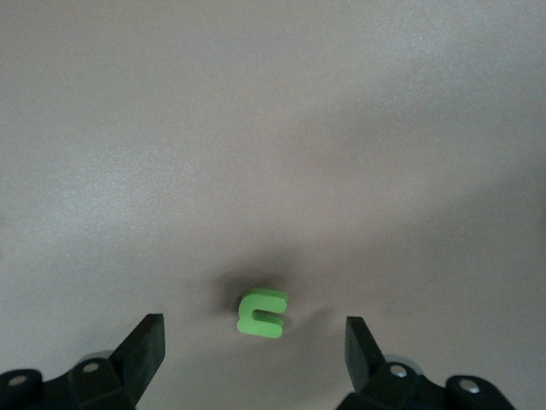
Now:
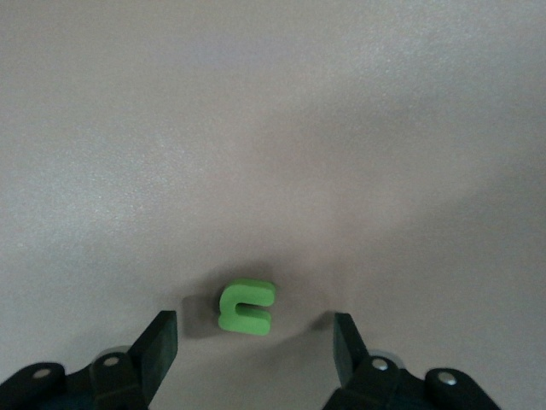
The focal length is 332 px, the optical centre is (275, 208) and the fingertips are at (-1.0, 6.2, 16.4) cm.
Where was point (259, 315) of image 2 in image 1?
[273, 320]
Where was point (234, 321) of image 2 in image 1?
[250, 325]
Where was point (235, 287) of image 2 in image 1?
[252, 296]
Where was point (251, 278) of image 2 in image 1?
[265, 285]
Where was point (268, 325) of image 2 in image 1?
[280, 329]
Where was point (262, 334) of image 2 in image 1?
[275, 337]
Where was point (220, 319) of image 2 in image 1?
[238, 323]
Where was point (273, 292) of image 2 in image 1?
[285, 300]
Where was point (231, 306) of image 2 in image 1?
[249, 312]
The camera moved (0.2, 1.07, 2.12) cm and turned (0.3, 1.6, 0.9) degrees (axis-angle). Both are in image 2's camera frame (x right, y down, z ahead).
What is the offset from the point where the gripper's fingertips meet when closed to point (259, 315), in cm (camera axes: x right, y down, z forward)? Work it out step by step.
Match in image 1: (273, 320)
Lens distortion: small
Without the rotation = (273, 320) rotated by (-0.3, -1.6, -0.9) degrees = (265, 322)
Disparity in y = 322 - 315 = 7 px, too small to triangulate
Estimated depth ≈ 15.0 cm
Right of the camera = (x - centre x) × depth / focal length = (259 - 275) × 15.0 / 332 = -0.7 cm
Down from the camera = (y - centre y) × depth / focal length = (315 - 208) × 15.0 / 332 = 4.8 cm
From the fingertips = (right, down, depth) - fingertips = (-0.7, 4.8, 15.0) - (-1.0, 6.2, 16.4) = (0.3, -1.4, -1.4) cm
Between the fingers? maybe
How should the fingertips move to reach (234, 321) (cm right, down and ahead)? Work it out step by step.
Match in image 1: (250, 325)
Lens distortion: small
Without the rotation = (250, 325) rotated by (-0.3, -1.6, -0.9) degrees = (242, 328)
Disparity in x = 242 - 234 = 8 px, too small to triangulate
Estimated depth ≈ 14.8 cm
Right of the camera = (x - centre x) × depth / focal length = (234 - 275) × 14.8 / 332 = -1.8 cm
Down from the camera = (y - centre y) × depth / focal length = (321 - 208) × 14.8 / 332 = 5.0 cm
From the fingertips = (right, down, depth) - fingertips = (-1.8, 5.0, 14.8) - (-1.0, 6.2, 16.4) = (-0.8, -1.2, -1.6) cm
Between the fingers? maybe
